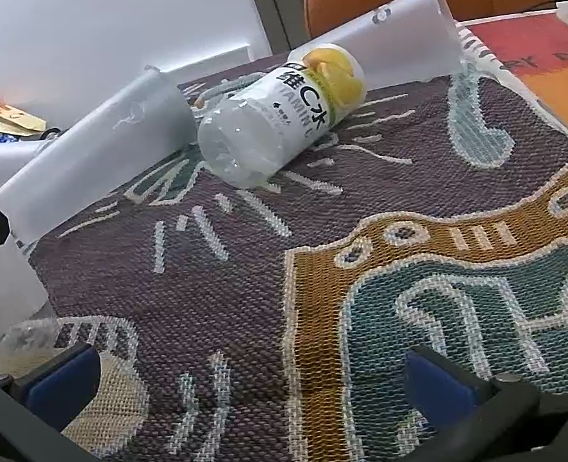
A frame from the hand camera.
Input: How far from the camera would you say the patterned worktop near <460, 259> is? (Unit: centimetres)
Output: 20.7 centimetres.
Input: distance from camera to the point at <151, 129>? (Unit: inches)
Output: 15.5 inches, roughly.
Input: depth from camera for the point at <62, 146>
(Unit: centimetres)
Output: 37.3 centimetres from the camera.
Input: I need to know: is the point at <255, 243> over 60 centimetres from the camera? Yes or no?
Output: no
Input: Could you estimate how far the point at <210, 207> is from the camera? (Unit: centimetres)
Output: Roughly 32.7 centimetres from the viewpoint.
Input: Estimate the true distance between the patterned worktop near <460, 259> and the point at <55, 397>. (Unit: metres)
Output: About 0.174 metres, straight-line.
